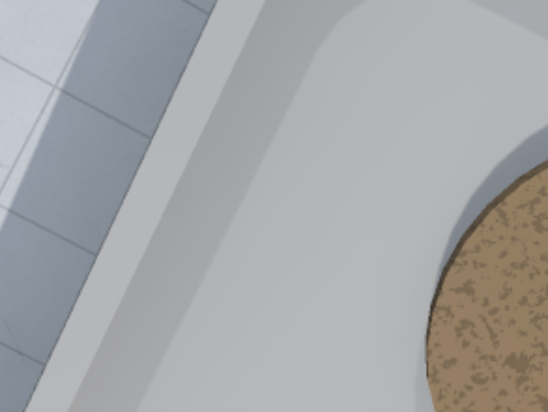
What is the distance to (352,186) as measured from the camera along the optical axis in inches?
8.88

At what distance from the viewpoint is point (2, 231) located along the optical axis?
23.4cm

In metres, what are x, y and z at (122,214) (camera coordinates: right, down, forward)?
(-0.025, 0.001, 0.203)

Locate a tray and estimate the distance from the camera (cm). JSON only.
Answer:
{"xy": [519, 44], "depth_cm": 21.7}

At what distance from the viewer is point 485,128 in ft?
0.727

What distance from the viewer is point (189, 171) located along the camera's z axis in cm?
22.5

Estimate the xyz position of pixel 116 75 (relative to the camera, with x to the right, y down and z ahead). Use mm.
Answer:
(-29, -24, 224)

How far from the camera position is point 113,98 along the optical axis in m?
0.225

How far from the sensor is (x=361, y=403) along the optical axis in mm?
240

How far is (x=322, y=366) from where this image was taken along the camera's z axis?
237mm

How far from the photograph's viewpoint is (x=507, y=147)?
0.731ft
